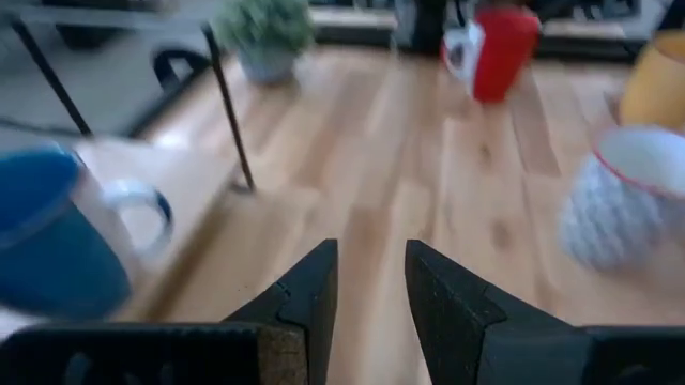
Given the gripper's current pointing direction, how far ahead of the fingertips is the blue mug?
7.1 cm
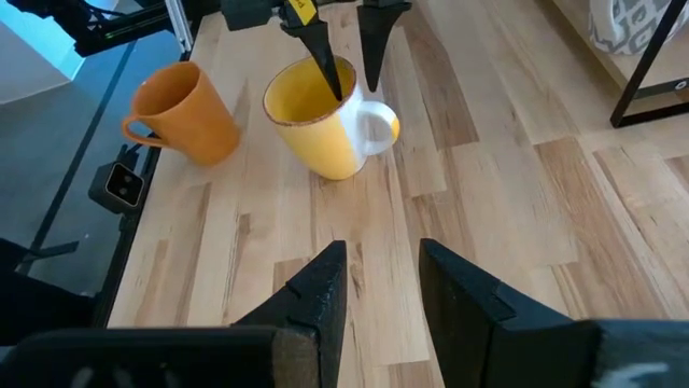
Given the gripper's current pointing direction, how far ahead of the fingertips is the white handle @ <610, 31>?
21.7 cm
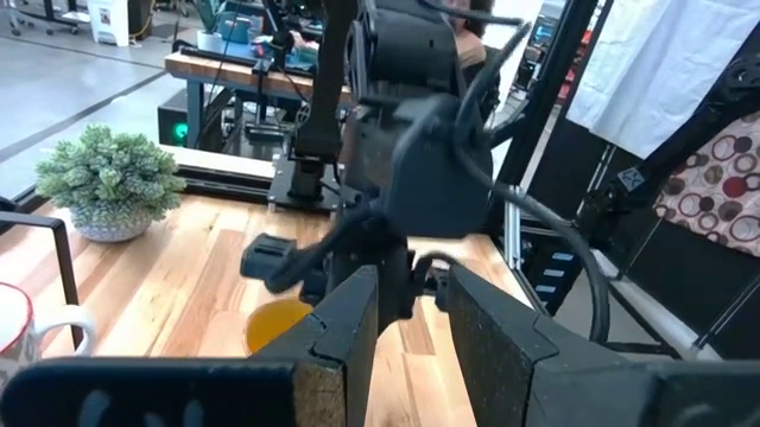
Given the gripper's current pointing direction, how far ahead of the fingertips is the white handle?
10.5 cm
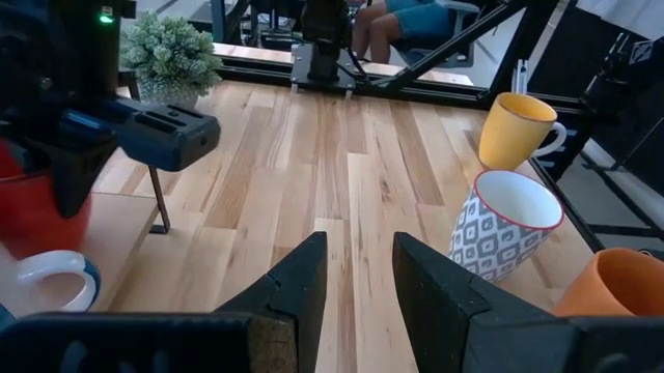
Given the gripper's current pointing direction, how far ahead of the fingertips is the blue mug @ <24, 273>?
5.4 cm
